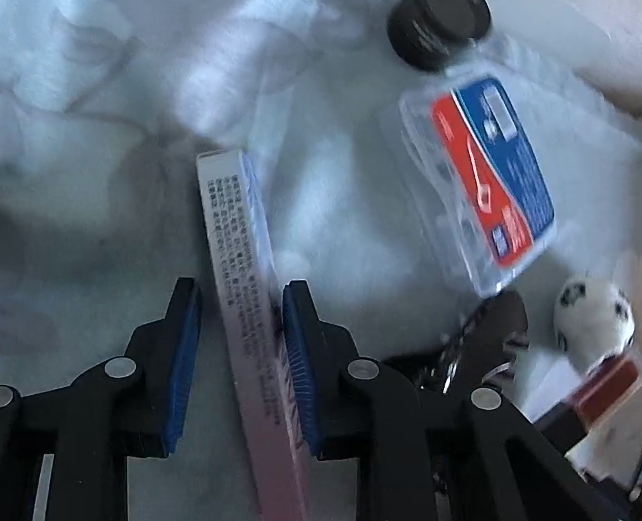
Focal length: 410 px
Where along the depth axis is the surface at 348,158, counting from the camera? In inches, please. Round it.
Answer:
6 in.
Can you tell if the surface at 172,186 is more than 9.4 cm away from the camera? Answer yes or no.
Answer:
Yes.
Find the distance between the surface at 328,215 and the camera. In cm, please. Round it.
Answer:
14 cm.
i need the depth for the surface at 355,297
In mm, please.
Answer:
140 mm.
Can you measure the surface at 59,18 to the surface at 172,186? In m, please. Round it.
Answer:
0.08 m.
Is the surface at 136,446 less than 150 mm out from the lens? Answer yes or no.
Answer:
Yes.
